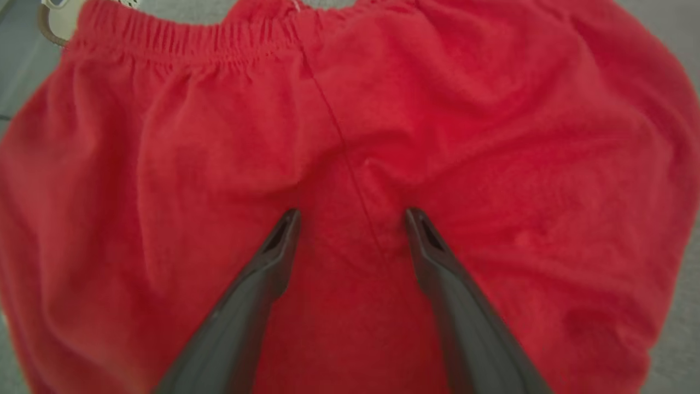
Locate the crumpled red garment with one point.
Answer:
(493, 163)

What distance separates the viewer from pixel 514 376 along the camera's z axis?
0.05 metres
